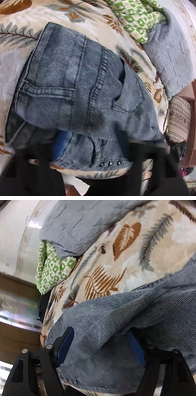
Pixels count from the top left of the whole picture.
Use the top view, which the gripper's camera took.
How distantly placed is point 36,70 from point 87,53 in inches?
2.77

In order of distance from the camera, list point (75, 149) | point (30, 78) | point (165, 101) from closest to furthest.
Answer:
point (30, 78), point (75, 149), point (165, 101)

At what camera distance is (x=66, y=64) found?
0.327 ft

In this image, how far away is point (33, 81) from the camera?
3.33 inches

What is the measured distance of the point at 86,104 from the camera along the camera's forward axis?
0.364 ft

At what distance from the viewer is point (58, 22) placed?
0.462 ft

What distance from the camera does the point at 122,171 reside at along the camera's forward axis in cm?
22.8

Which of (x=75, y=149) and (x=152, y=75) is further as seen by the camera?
(x=152, y=75)

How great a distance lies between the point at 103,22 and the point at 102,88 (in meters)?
0.28

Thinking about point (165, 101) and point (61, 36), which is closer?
point (61, 36)

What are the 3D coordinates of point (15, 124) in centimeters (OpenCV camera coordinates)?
(-10.7, 3.6, 8.2)

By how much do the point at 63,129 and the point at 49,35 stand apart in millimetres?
122

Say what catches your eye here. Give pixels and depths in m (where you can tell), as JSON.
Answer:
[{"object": "grey quilt", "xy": [169, 60]}, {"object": "grey-blue corduroy-look jeans", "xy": [71, 84], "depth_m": 0.102}, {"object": "striped pillow", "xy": [178, 120]}, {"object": "leaf-patterned blanket", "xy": [4, 72]}, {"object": "green-and-white patterned cloth", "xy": [137, 19]}]

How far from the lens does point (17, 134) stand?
3.14 inches

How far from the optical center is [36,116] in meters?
0.08

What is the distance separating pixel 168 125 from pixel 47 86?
0.83m

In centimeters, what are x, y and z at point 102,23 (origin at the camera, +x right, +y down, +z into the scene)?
(2.3, -25.1, 23.9)

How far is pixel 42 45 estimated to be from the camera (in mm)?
85
